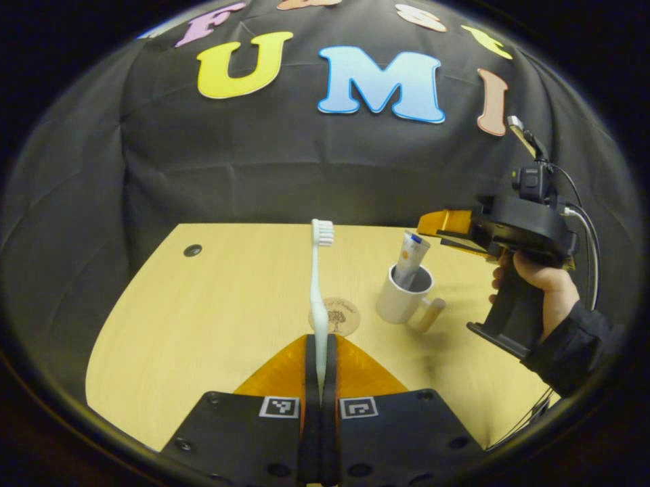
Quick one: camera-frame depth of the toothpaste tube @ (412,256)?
33.0 centimeters
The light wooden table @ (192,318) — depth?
36.3 centimeters
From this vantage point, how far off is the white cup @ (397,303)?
36.8 centimeters
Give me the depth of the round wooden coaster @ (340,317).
42.4 centimeters
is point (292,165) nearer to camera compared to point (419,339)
no
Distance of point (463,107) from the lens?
52.8 centimeters
